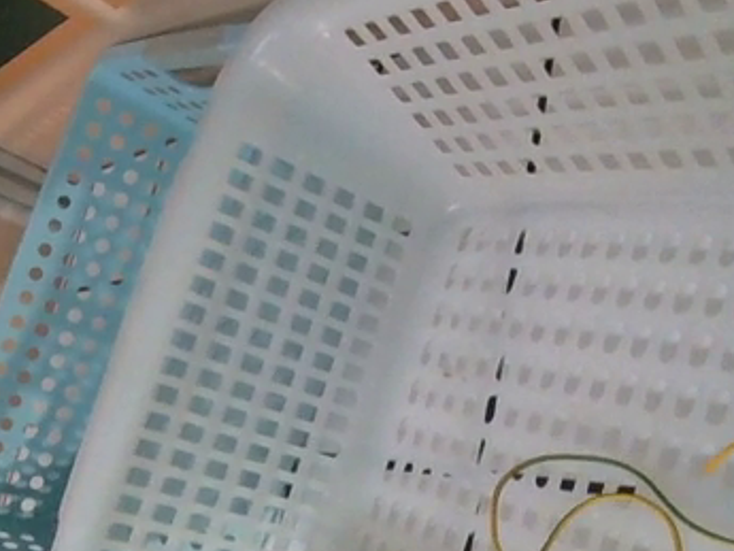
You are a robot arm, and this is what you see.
Prompt: Which one is closer up, the point at 560,279 or the point at 45,24?
Response: the point at 560,279

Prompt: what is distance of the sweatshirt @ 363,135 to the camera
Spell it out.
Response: not in frame

Prompt: Need depth of the white basket @ 303,375 from the camera. Spell it out.
Response: thirty-two centimetres

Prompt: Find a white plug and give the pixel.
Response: white plug not visible

